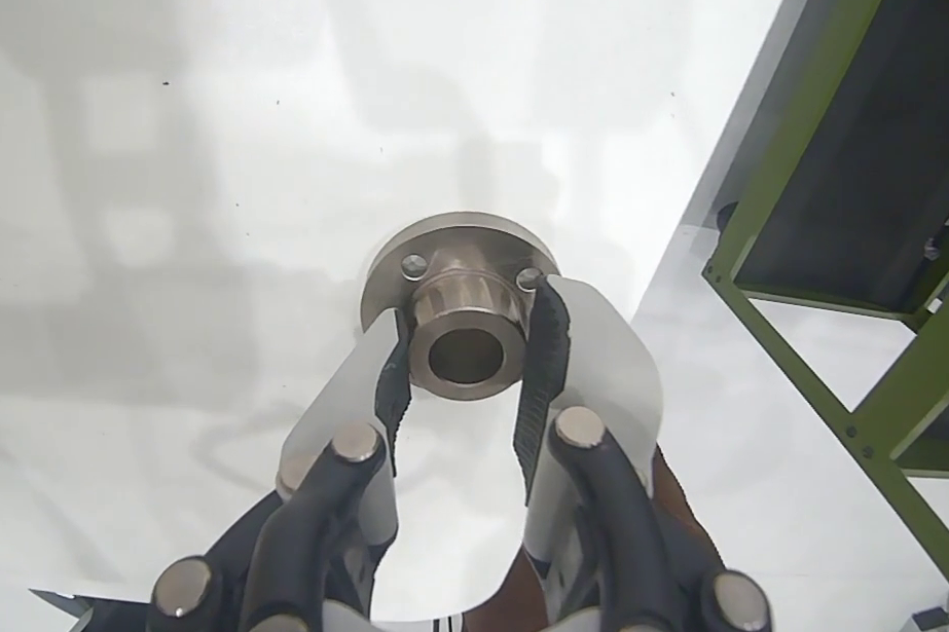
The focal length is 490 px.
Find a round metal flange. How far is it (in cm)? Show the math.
Location: (462, 273)
Opposite edges: (422, 387), (482, 213)
Apparent size = √((482 - 422)² + (387 - 213)²) = 184 px
Physical size ≈ 4.5 cm
Distance from the camera = focal length · physical size / apparent size = 490 · 4.5 / 184 = 12.0 cm
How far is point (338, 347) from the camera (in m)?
0.144
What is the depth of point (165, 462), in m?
0.172
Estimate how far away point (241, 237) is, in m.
0.122
